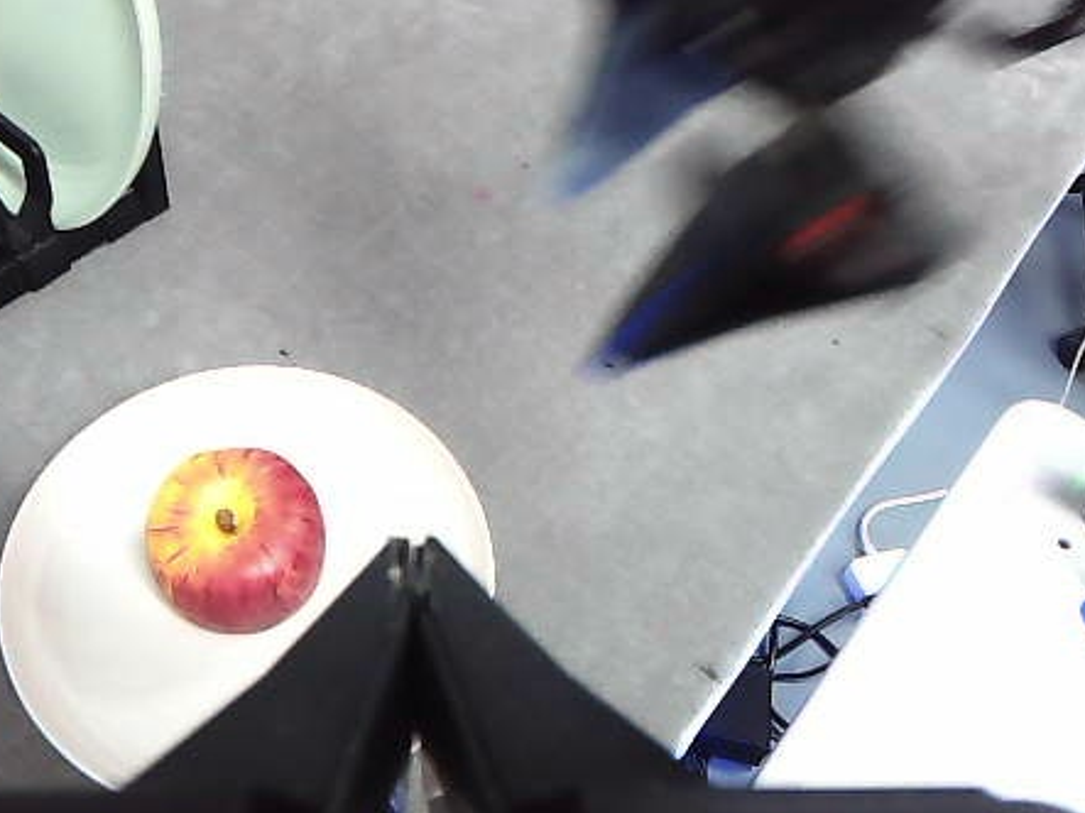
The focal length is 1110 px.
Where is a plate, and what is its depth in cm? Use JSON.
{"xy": [118, 677], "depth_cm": 45.0}
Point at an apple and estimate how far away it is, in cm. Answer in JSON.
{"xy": [233, 532], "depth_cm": 46.1}
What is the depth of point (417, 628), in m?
0.108
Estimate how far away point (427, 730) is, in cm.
10.9
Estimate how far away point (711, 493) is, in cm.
52.5
